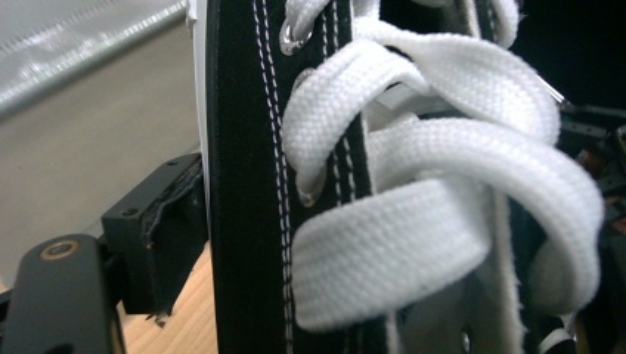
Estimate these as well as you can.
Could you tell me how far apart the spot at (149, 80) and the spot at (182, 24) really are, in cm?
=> 8.2 centimeters.
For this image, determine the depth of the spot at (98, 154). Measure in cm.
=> 29.8 centimeters.
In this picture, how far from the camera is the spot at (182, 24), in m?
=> 0.363 meters.
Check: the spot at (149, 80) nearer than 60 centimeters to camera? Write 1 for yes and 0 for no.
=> 1
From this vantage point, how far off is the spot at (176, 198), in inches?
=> 3.2 inches.
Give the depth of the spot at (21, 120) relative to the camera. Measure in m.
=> 0.291 meters.
